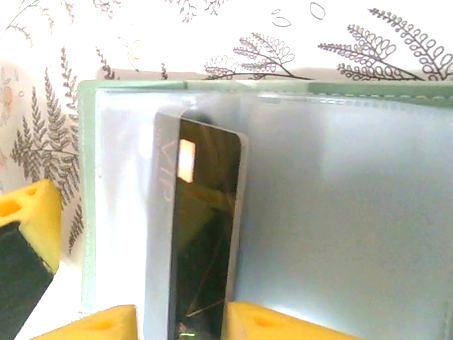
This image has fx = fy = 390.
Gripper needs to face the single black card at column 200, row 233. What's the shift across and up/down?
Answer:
Move 0.5 cm right and 1.0 cm up.
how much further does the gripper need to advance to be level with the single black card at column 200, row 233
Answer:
2.2 cm or so.
